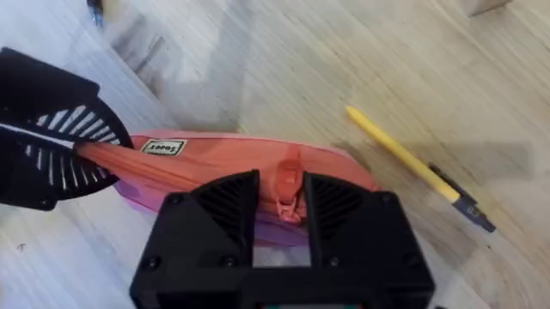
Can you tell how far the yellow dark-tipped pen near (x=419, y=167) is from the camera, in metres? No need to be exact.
0.25 m.
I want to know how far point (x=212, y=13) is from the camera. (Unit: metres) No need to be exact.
0.30 m.
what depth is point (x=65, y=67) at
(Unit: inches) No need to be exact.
13 in.
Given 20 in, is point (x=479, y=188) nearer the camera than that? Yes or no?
Yes.
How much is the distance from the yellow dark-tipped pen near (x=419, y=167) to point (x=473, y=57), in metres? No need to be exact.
0.10 m.
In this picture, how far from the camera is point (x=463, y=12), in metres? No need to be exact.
0.26 m.
